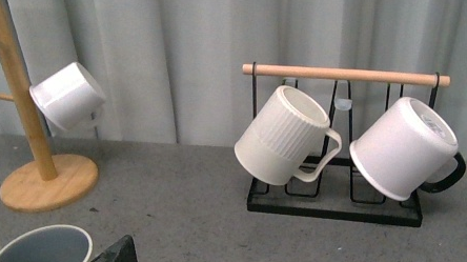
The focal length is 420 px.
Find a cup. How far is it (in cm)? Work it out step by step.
Pixel: (291, 123)
Endpoints: (261, 180), (319, 105)
Apparent span = sqrt((319 - 261)**2 + (180 - 105)**2) = 95 px
Physical span ~ 11.3 cm
Distance from the camera = focal length * physical span / apparent span = 420 * 11.3 / 95 = 50.0 cm
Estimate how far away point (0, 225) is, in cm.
53.1
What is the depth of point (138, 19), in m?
0.595
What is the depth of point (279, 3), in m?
0.593
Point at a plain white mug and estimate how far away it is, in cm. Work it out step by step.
Pixel: (408, 144)
Endpoints: (376, 188), (445, 123)
Apparent span = sqrt((445 - 376)**2 + (188 - 123)**2) = 95 px
Physical span ~ 10.8 cm
Distance from the camera = focal length * physical span / apparent span = 420 * 10.8 / 95 = 47.7 cm
